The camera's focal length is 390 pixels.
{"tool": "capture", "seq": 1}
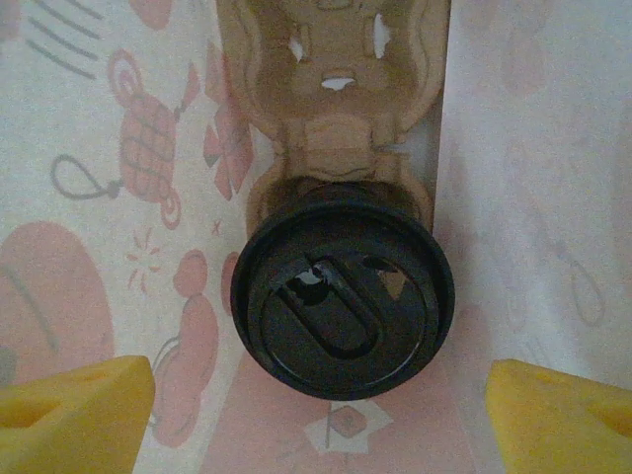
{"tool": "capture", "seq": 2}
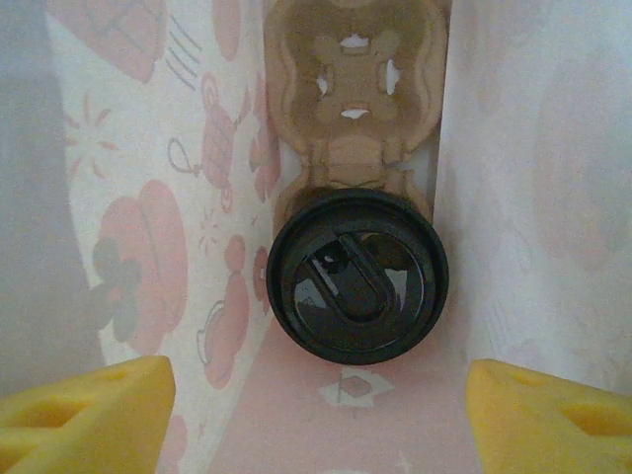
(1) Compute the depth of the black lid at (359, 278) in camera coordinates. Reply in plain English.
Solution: In this image, the depth of the black lid at (359, 278) is roughly 17.5 centimetres.
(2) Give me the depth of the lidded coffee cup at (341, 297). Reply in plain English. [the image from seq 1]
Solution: The estimated depth of the lidded coffee cup at (341, 297) from the camera is 13.8 centimetres.
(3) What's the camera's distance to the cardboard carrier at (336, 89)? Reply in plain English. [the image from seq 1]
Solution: In camera coordinates, the cardboard carrier at (336, 89) has a depth of 23.4 centimetres.
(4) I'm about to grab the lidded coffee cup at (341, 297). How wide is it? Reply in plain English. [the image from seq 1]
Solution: The span of the lidded coffee cup at (341, 297) from edge to edge is 8.1 centimetres.
